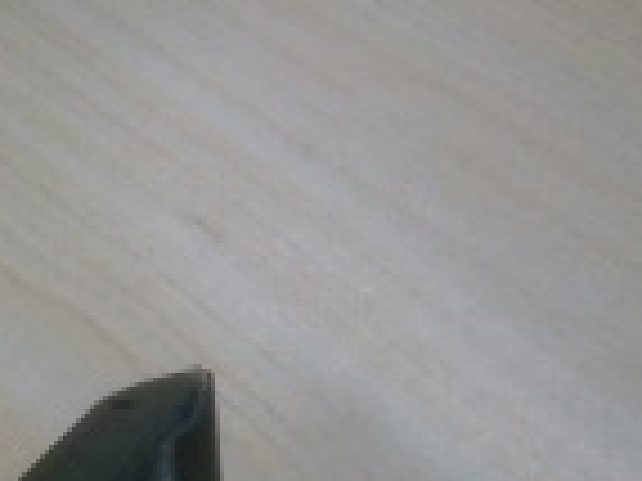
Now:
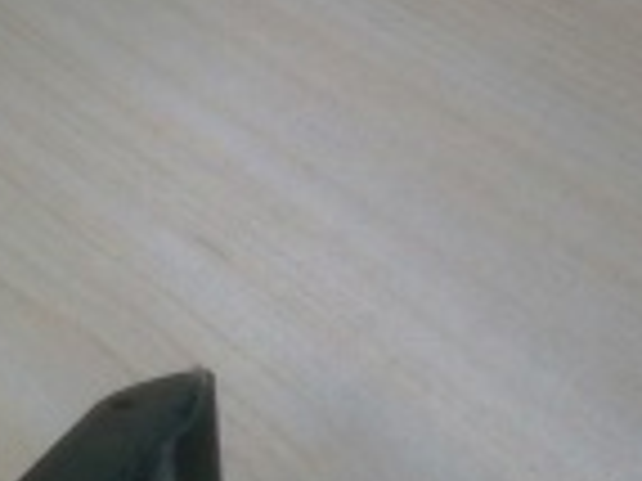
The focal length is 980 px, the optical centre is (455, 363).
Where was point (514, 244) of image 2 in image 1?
[514, 226]
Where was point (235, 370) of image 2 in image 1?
[232, 353]
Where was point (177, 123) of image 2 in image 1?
[171, 101]
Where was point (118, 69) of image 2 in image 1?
[111, 46]
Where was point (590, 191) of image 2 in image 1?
[591, 172]
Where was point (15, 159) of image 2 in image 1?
[6, 137]
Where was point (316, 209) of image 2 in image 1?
[313, 189]
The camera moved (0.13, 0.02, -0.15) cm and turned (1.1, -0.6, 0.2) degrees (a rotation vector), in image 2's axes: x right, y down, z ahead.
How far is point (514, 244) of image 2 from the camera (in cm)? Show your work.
Same point in image 1: (514, 226)
Lens distortion: small
With the camera's turn undone = (514, 226) rotated by (-1.1, 0.6, -0.2) degrees = (524, 245)
Parallax in x = 524 - 514 = 10 px
Pixels from centre = 524 - 455 = 69 px
Depth = (focal length * move right - pixels from centre * move ahead) / parallax = (980 * 0.13 - 69 * (-0.15)) / 10 = (127.4 - (-10.35)) / 10 = 137.75 / 10 = 13.8 cm
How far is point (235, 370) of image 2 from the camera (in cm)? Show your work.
Same point in image 1: (232, 353)
Lens distortion: small
With the camera's turn undone = (232, 353) rotated by (-1.1, 0.6, -0.2) degrees = (243, 373)
Parallax in x = 243 - 235 = 8 px, too small to triangulate
Depth by eye ≈ 13.6 cm
